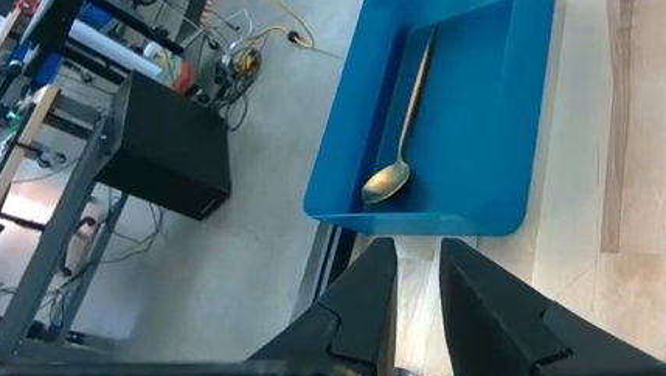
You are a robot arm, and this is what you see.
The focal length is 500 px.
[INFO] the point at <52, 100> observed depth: 2.5 m
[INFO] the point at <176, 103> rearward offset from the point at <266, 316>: 0.7 m
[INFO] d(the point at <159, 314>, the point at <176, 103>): 1.1 m
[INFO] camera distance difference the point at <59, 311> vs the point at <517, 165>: 2.6 m
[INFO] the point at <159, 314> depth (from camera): 2.6 m
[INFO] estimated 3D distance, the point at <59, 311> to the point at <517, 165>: 3.2 m
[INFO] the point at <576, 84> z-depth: 0.4 m
